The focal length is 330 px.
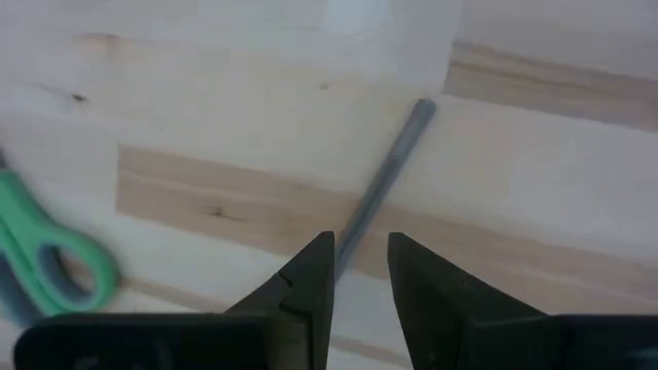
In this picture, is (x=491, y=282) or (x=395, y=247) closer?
(x=395, y=247)

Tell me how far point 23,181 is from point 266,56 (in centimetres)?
15.7

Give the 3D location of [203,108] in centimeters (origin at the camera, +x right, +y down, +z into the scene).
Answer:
(-6.2, -3.8, 16.2)

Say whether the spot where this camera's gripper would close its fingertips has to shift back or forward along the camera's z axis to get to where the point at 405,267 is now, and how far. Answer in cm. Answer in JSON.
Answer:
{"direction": "back", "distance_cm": 2.2}

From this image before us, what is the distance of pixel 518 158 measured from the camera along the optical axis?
144 mm

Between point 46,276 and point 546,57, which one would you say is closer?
point 546,57

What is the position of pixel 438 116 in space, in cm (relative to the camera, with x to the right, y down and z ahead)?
(4.7, -3.1, 14.6)

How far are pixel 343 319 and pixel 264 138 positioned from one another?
0.098 metres

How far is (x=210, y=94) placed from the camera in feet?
0.525

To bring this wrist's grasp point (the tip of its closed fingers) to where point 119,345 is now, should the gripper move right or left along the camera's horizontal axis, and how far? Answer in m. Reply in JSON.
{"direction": "left", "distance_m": 0.034}

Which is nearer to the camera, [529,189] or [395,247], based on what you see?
[395,247]

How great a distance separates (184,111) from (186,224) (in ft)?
0.189

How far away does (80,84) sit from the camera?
17.0 centimetres

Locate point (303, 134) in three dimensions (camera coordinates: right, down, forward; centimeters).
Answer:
(-1.3, -2.5, 15.6)

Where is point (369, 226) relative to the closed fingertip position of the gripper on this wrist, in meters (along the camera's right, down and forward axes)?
(0.008, 0.000, 0.050)

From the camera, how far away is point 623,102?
13.4cm

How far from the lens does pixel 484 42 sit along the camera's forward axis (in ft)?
0.452

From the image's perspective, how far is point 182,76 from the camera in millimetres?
160

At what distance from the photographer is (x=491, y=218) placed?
0.150 m

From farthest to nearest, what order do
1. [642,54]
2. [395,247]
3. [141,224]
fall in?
[141,224], [642,54], [395,247]

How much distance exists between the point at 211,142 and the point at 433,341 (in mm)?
134

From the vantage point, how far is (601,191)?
14.1cm

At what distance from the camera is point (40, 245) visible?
7.08 inches

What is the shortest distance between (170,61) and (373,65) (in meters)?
0.097

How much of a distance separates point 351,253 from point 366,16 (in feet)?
0.350

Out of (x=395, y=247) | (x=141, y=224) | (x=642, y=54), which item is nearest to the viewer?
(x=395, y=247)

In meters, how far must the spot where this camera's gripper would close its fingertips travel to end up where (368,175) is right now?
0.052
